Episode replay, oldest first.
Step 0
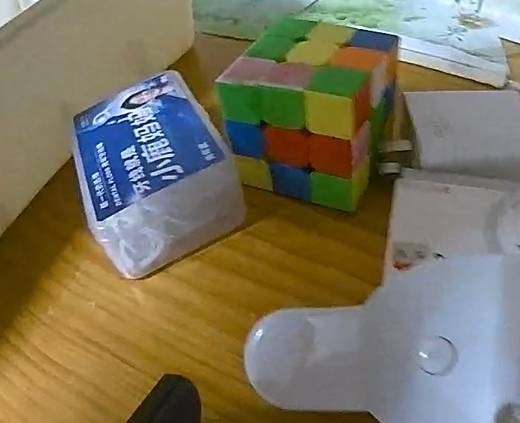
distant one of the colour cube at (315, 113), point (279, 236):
point (279, 236)
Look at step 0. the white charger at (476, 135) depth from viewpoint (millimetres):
171
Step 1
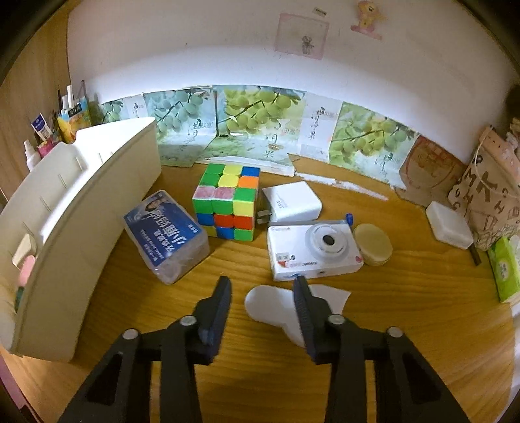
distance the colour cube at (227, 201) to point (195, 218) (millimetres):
72
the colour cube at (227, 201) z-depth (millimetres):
163
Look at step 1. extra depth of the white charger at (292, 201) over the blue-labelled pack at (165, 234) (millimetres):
47
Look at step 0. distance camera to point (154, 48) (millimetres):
266
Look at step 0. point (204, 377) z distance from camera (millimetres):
152
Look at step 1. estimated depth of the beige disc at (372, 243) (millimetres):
197
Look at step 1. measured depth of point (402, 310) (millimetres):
165
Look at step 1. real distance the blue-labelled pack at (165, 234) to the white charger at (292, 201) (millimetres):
130
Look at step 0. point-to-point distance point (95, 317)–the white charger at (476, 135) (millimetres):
166
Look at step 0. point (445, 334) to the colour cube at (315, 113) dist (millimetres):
85
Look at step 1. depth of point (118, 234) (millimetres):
183
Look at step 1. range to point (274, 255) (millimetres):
174
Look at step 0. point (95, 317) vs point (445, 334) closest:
point (445, 334)
